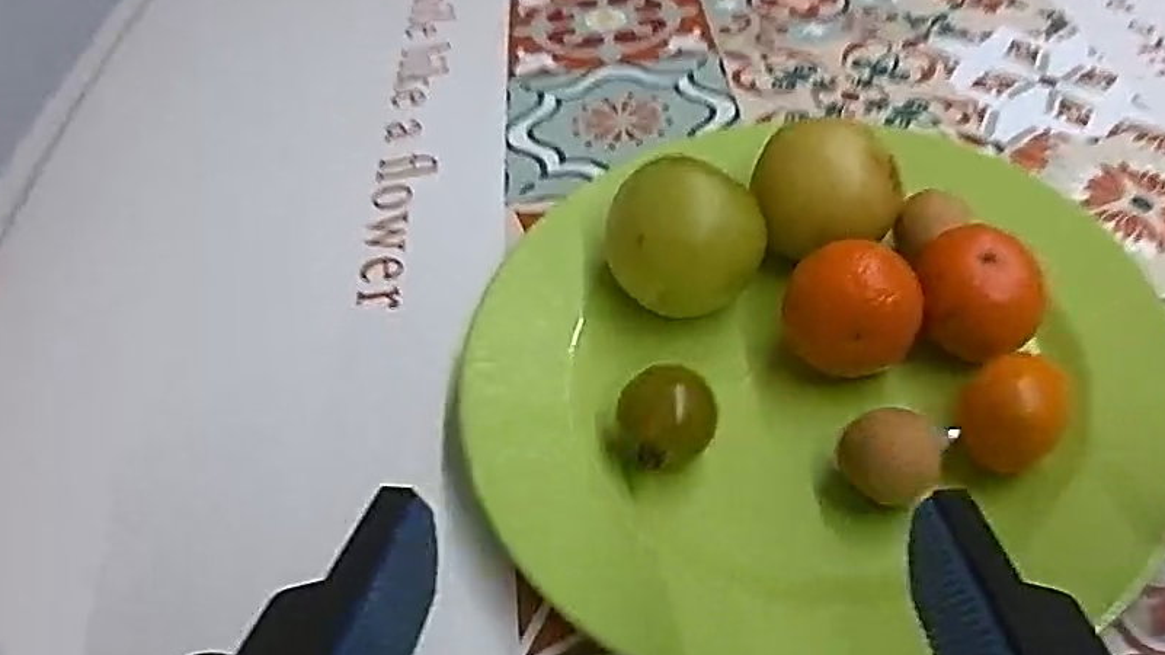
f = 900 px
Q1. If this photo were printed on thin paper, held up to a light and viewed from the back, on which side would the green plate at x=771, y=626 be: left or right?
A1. Left.

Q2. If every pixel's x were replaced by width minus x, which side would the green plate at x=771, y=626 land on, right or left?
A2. Left.

